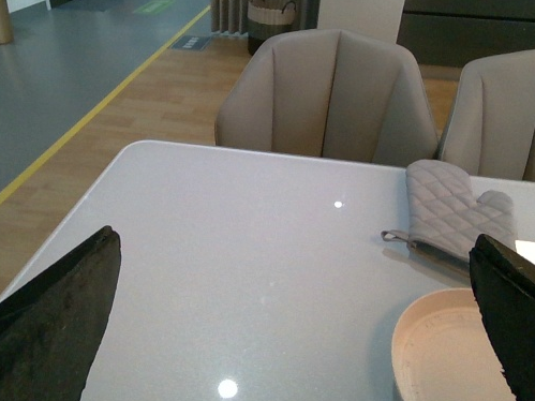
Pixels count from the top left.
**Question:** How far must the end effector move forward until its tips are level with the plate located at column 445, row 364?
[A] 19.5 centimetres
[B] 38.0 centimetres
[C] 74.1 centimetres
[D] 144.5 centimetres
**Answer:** [A]

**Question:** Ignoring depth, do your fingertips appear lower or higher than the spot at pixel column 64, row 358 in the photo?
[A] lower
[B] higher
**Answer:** [B]

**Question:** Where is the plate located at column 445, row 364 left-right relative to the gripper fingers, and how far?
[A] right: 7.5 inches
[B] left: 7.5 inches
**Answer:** [A]

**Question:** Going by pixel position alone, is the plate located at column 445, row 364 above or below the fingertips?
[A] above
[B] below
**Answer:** [B]

